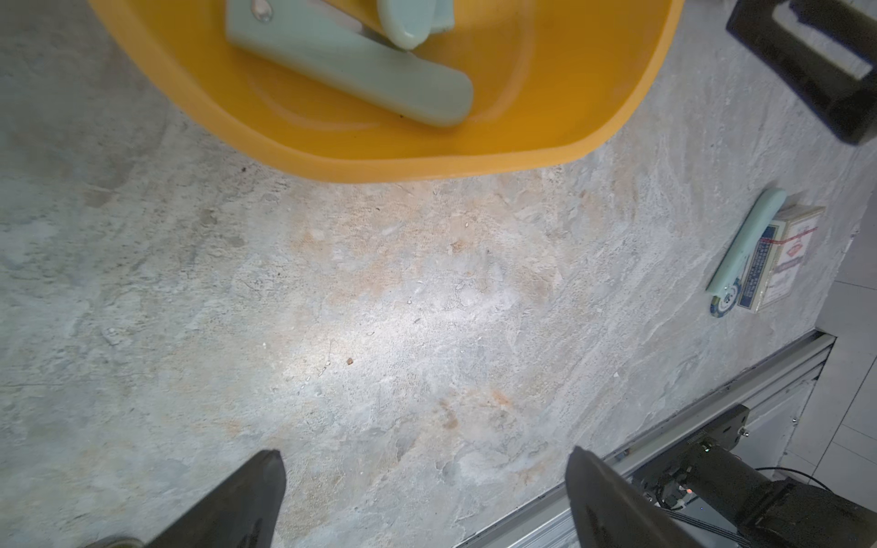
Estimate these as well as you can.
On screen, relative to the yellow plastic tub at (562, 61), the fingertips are lower.
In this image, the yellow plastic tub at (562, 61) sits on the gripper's right.
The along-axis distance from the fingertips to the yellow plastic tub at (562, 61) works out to 9.7 cm.
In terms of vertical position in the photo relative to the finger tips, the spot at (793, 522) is further down.
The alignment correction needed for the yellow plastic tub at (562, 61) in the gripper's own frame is 5.8 cm to the right and 10.9 cm up.
